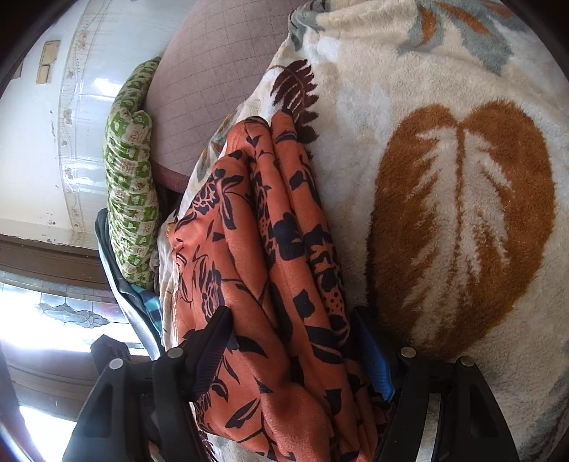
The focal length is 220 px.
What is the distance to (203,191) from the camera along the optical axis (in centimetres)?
19.7

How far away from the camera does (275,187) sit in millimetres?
126

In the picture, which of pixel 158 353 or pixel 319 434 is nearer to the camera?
pixel 319 434

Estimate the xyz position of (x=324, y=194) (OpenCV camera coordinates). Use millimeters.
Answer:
(25, -39, 148)

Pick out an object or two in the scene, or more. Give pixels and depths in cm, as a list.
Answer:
- green patterned pillow (131, 185): 35.4 cm

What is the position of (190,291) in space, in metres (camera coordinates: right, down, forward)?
(-0.102, 0.044, 0.209)

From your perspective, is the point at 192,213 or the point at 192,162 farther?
the point at 192,162

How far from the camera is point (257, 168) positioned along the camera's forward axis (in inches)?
5.73

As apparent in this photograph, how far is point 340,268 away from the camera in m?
0.132

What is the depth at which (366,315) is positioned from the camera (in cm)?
10.1

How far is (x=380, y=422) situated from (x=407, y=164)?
0.139 metres

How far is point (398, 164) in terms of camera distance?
4.16 inches

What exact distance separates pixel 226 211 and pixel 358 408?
13.7 centimetres

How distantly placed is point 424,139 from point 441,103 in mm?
28

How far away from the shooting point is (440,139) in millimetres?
85

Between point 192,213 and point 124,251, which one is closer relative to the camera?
point 192,213

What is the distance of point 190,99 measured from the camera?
11.26 inches

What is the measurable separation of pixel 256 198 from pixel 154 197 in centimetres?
41.8
